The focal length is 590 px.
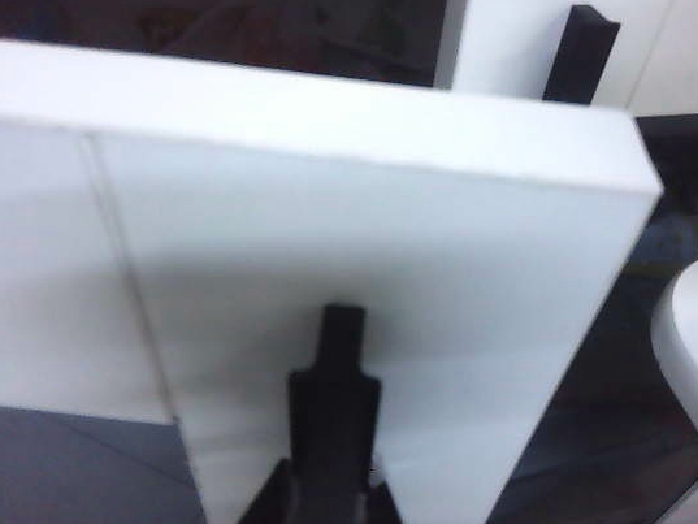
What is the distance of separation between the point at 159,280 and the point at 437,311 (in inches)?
1.54

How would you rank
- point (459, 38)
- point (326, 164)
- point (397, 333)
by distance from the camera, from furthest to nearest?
point (459, 38) → point (397, 333) → point (326, 164)

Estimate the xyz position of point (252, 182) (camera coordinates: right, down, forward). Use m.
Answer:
(-0.011, -0.009, 0.070)

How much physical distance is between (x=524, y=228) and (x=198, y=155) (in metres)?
0.040

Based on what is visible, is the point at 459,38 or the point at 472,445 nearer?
the point at 472,445

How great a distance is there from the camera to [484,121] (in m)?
0.072

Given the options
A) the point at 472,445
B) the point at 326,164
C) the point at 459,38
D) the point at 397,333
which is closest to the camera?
the point at 326,164

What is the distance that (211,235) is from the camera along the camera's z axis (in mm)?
76

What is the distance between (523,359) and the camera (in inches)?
3.65

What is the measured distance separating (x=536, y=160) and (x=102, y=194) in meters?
0.052

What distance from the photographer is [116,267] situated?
0.266 ft

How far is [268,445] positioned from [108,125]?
66mm

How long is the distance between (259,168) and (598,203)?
41 mm

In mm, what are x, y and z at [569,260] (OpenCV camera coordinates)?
(29, 0, 76)

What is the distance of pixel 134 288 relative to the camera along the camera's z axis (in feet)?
0.274

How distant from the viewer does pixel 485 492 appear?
0.412 feet

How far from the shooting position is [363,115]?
0.070 metres

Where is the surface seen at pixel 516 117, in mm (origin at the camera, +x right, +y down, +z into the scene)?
(21, -18, 73)

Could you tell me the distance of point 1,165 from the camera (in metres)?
0.071

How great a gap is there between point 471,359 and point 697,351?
12.7cm

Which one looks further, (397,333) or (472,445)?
(472,445)

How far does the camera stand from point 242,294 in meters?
0.083

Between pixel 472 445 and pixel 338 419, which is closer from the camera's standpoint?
pixel 338 419
